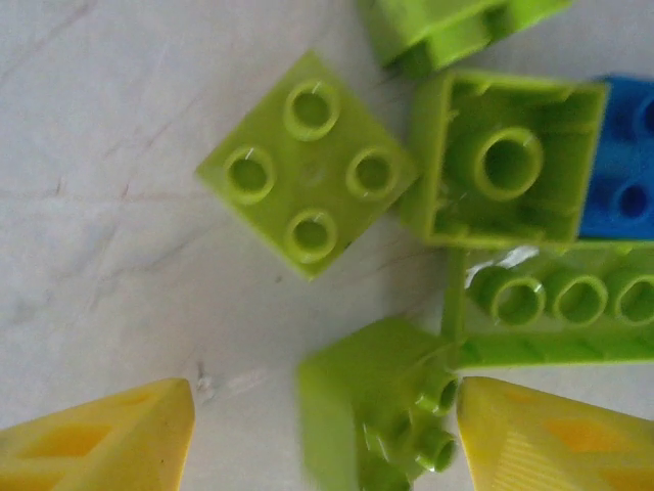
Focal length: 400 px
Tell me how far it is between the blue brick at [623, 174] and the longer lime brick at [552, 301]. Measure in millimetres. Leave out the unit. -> 32
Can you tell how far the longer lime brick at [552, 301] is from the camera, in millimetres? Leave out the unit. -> 95
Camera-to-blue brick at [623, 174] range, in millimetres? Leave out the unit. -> 81
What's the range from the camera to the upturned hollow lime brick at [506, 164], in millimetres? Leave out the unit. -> 80
